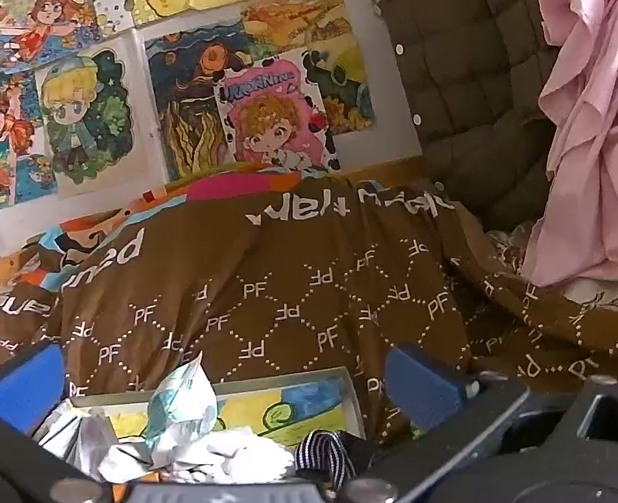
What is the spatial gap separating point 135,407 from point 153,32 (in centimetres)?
96.7

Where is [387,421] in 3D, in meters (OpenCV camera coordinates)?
(0.079, 0.164, 0.467)

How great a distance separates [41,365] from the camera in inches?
4.28

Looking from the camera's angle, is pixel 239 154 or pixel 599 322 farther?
pixel 239 154

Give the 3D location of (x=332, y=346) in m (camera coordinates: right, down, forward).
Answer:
(0.032, 0.120, 0.637)

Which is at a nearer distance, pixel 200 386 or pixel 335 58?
pixel 200 386

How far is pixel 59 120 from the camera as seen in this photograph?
1194mm

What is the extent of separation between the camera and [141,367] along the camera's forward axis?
64.3 centimetres

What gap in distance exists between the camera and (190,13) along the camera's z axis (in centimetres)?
115.1

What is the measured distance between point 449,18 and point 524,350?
0.58 m

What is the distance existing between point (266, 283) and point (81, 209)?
2.491 feet

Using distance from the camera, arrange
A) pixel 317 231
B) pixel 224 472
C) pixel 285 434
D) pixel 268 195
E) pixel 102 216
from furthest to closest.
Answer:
pixel 102 216, pixel 268 195, pixel 317 231, pixel 285 434, pixel 224 472

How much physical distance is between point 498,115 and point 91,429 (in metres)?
0.76

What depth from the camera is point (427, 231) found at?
769 mm

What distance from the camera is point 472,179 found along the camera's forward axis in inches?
32.58

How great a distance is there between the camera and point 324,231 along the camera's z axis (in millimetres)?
780

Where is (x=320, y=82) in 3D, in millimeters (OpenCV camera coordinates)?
(36, -412, 1196)

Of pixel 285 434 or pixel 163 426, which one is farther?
pixel 285 434

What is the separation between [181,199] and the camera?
2.914 feet

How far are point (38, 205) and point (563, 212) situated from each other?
4.121ft

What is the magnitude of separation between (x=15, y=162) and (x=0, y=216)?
0.17 meters

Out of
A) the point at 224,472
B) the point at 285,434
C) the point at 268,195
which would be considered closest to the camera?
the point at 224,472

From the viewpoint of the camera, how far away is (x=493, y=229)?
2.695 ft
